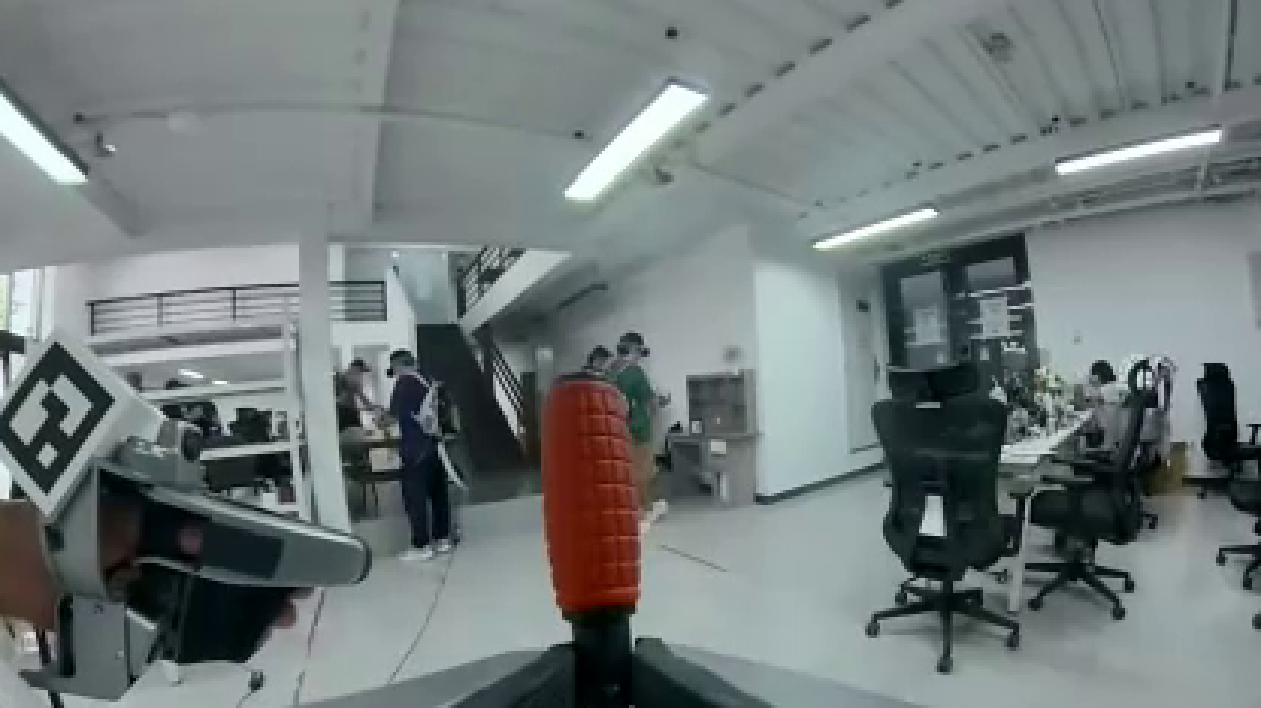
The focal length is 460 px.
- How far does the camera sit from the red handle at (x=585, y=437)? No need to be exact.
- about 11 centimeters
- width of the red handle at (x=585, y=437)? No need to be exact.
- about 2 centimeters
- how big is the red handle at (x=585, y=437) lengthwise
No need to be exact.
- about 6 centimeters
